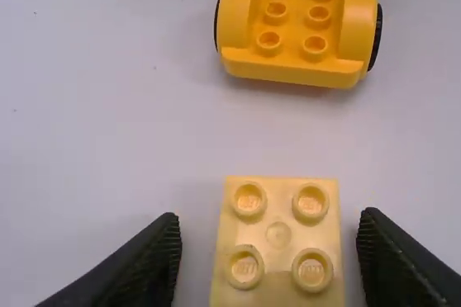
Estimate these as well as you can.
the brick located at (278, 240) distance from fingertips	1.3 cm
